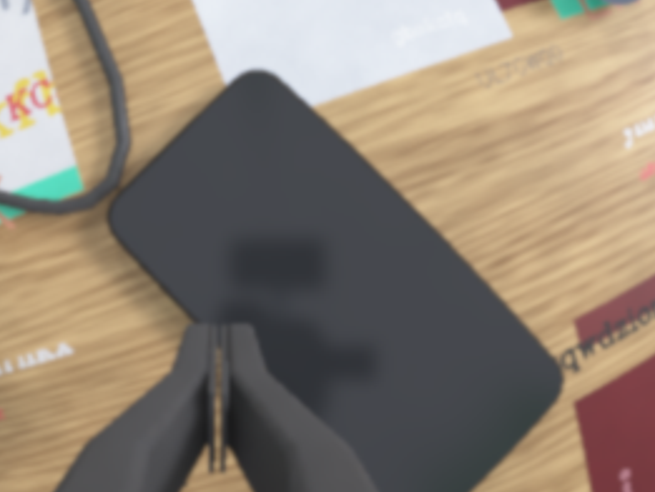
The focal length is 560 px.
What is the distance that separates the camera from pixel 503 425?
165mm

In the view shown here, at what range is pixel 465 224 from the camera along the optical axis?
17.4 centimetres

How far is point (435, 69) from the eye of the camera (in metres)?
0.175

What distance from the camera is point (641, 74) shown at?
0.599 feet

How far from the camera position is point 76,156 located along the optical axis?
163mm

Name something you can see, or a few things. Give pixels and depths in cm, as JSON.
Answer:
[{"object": "phone", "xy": [340, 292], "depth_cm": 16.1}]
